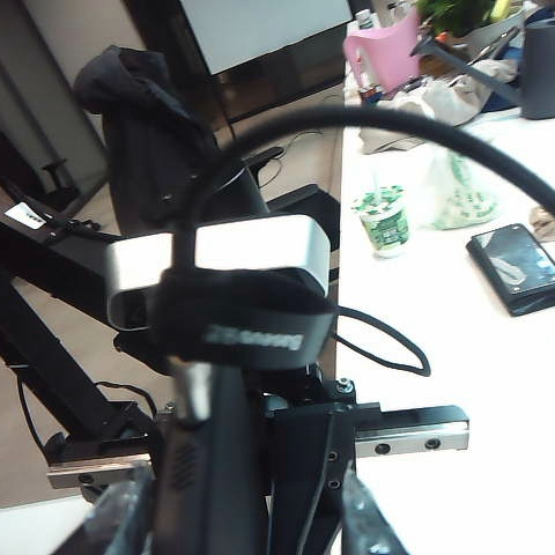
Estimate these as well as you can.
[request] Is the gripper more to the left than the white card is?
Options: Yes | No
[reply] No
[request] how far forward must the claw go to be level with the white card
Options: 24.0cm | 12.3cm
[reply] 24.0cm
